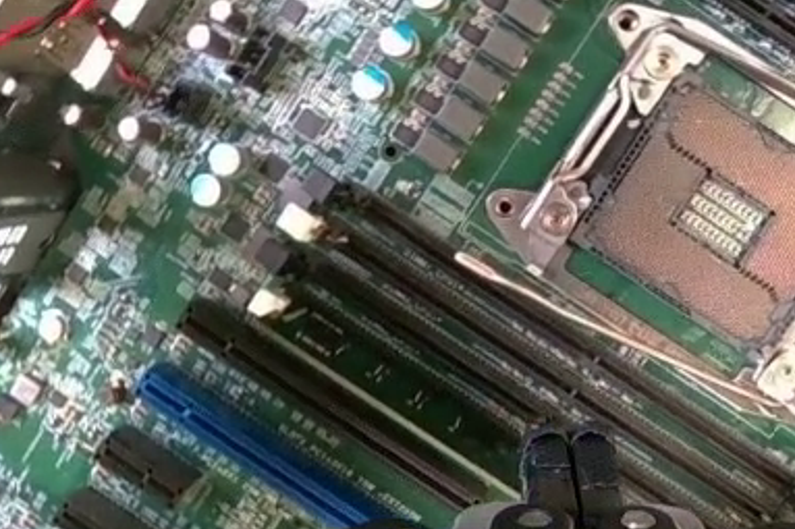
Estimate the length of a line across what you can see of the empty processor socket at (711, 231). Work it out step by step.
Physical size: about 4.9 cm
Opposite edges: (669, 299), (773, 134)
Apparent size = sqrt((773 - 669)^2 + (299 - 134)^2) = 195 px
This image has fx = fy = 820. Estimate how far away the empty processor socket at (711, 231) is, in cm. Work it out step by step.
Depth = focal length * physical size / apparent size = 820 * 4.9 / 195 = 20.6 cm
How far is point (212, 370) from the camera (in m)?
0.217
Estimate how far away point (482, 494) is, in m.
0.207
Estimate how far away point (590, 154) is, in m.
0.204
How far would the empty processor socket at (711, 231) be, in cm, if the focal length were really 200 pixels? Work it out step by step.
Depth = focal length * physical size / apparent size = 200 * 4.9 / 195 = 5.0 cm
